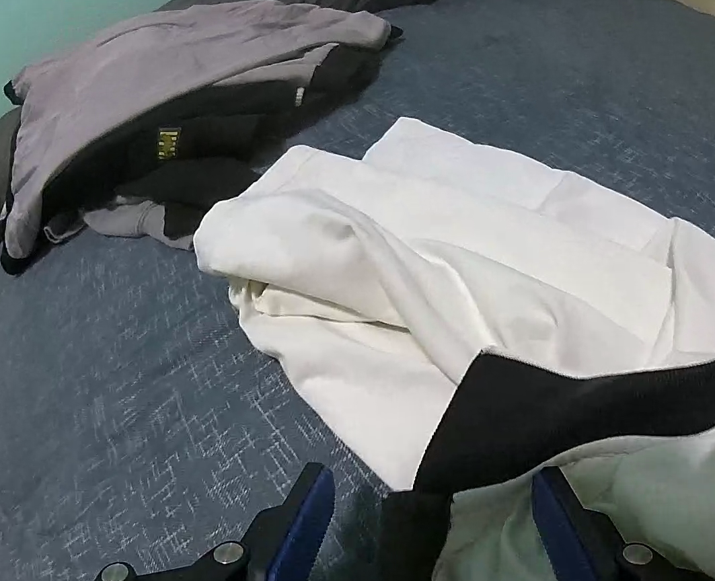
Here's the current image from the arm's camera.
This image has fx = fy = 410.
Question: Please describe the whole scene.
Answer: A crumpled white garment with a black band lies on a dark blue-grey cloth covered in fine pale lines. Behind it on the left is a grey and black garment with a small yellow and black label or patch. The two fingers of a gripper reach in from the bottom edge.

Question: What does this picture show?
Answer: It shows a gripper held over loose clothing lying on a dark patterned cloth.

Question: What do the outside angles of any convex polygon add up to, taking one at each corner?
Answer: 360 degrees

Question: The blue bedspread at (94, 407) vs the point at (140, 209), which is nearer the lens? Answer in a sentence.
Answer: It looks like the blue bedspread at (94, 407) is nearer.

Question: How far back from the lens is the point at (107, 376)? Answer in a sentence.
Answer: I'd say 224 mm.

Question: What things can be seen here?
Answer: A white garment with a black band, a grey and black garment, a dark patterned cloth and two gripper fingers are in view.

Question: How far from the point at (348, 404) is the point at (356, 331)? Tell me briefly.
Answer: Looks like 32 mm.

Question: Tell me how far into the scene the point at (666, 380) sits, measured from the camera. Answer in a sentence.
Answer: Its depth is about 92 mm.

